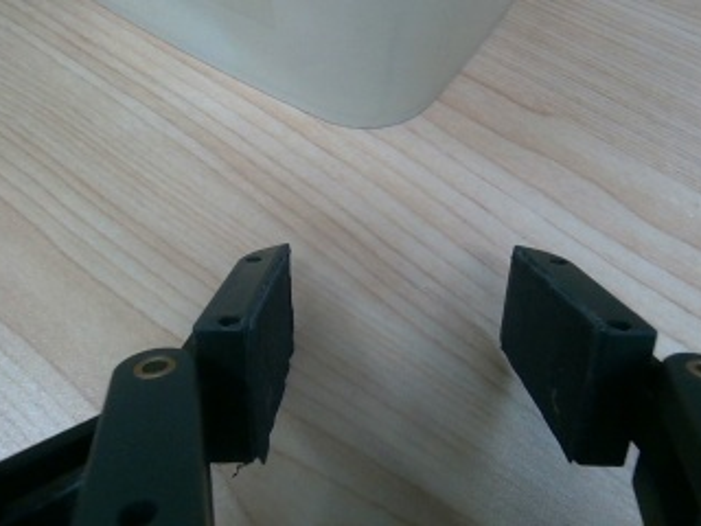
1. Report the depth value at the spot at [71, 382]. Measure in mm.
Depth: 102 millimetres.
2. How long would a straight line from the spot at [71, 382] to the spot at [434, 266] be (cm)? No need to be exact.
My estimate is 9 centimetres.
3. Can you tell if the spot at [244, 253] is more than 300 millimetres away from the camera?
No
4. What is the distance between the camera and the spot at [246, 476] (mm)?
Approximately 96 millimetres.
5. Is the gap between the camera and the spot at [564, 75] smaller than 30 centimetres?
Yes
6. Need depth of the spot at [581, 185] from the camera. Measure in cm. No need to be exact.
The camera is 13 centimetres from the spot at [581, 185].
